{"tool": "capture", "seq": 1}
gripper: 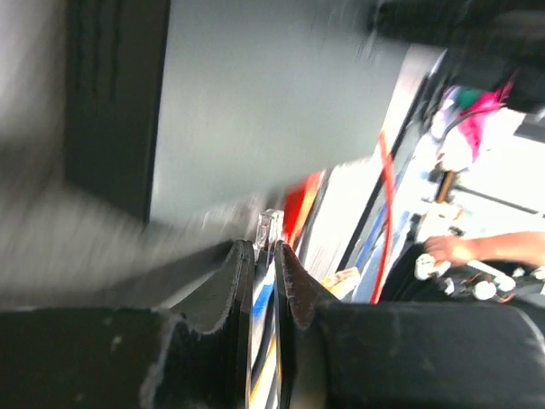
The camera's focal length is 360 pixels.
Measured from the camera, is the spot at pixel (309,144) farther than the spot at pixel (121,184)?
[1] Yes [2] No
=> 1
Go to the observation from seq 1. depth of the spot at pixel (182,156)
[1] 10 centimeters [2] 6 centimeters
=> 2
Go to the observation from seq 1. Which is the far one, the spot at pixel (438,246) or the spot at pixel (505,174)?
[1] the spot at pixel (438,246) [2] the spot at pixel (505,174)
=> 2
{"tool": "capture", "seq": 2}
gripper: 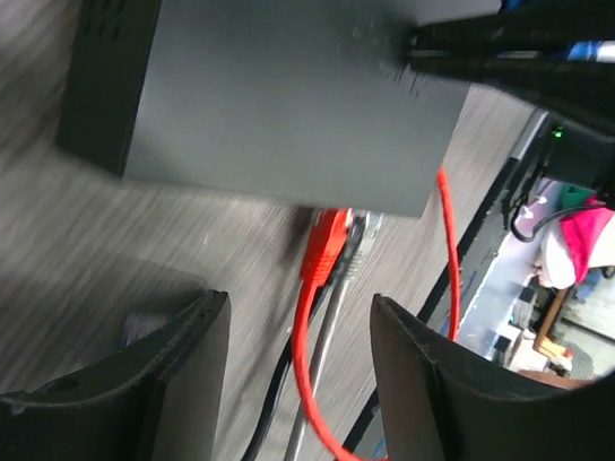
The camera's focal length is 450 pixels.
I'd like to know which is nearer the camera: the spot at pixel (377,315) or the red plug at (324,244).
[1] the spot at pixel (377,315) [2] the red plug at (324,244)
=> 1
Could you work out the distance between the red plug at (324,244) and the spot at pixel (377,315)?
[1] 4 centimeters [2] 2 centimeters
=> 1
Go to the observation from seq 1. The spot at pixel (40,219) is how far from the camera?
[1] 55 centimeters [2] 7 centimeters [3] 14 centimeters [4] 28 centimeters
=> 2
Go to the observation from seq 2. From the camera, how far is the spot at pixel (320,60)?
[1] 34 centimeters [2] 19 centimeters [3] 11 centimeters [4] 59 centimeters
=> 3
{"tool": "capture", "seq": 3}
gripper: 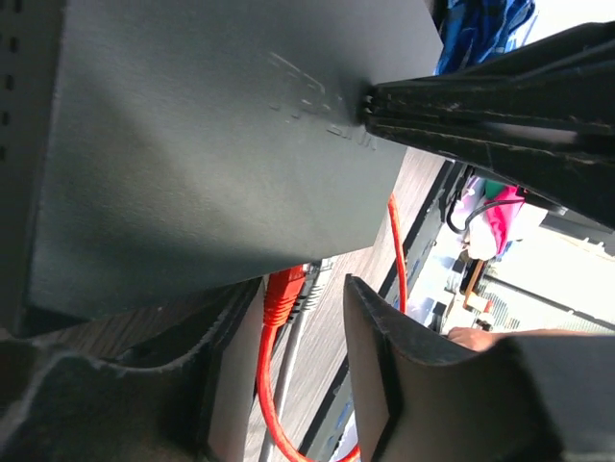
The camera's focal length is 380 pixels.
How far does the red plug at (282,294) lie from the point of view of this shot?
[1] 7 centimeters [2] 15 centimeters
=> 2
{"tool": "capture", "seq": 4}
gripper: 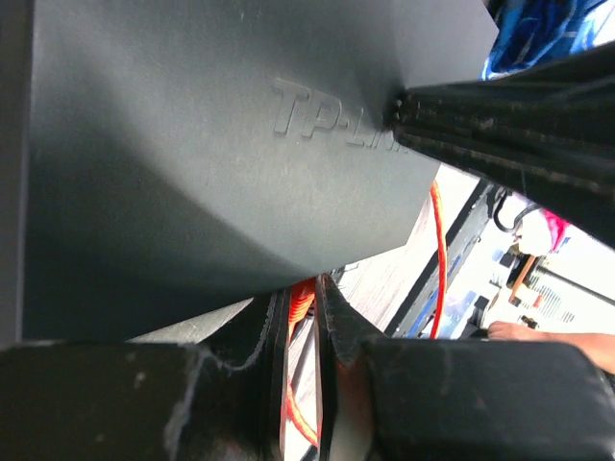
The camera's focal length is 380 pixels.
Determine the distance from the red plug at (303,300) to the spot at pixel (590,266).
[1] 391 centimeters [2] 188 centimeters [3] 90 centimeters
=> 1
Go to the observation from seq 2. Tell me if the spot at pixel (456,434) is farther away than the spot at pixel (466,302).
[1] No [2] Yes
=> 1
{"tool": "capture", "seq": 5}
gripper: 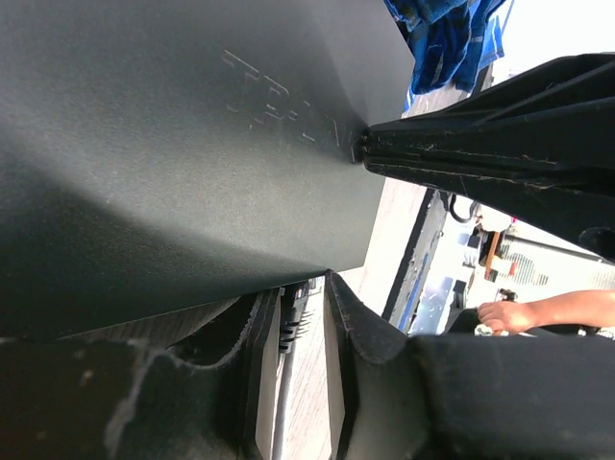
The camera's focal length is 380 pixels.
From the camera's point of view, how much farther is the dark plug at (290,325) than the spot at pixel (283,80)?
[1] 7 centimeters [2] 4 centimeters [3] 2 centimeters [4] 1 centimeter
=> 2
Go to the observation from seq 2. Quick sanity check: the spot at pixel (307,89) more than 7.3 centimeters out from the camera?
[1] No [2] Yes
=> 2
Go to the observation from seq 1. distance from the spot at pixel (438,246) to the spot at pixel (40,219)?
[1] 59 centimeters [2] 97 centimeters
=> 2
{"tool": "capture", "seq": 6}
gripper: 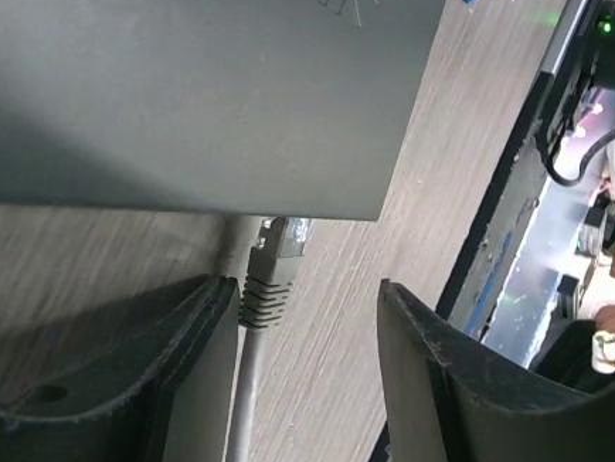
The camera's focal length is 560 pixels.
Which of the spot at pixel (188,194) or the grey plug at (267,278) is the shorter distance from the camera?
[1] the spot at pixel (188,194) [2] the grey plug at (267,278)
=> 1
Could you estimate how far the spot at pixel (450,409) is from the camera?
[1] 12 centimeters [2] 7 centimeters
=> 2
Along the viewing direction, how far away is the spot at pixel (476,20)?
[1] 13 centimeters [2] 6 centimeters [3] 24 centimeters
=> 3
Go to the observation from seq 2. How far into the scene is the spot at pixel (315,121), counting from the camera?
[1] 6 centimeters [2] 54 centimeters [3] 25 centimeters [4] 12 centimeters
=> 4
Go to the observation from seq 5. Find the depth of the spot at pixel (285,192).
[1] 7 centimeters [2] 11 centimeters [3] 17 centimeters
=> 2
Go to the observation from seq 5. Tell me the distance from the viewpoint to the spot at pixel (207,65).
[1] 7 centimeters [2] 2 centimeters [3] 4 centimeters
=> 1
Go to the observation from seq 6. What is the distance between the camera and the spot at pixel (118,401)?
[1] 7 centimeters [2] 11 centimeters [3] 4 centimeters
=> 1
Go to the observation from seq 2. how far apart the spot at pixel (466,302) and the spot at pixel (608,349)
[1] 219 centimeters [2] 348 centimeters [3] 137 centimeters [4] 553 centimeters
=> 2
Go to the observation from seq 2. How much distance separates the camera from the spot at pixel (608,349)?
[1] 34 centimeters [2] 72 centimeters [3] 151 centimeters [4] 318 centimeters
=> 4
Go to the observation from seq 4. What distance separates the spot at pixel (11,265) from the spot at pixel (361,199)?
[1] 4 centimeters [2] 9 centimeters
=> 2
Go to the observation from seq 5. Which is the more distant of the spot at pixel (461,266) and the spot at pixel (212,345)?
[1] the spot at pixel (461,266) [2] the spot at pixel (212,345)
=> 1
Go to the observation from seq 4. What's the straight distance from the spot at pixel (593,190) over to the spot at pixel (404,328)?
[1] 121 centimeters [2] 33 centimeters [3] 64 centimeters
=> 2
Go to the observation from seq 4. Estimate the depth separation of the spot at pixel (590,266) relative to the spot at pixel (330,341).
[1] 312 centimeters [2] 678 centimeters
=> 1
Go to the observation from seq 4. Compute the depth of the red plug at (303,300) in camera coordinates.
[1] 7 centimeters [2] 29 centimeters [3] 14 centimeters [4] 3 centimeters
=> 3
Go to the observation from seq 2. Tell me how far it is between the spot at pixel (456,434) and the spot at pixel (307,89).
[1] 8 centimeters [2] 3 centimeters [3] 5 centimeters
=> 1
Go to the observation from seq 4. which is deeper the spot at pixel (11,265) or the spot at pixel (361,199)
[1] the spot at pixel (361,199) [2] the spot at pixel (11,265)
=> 1
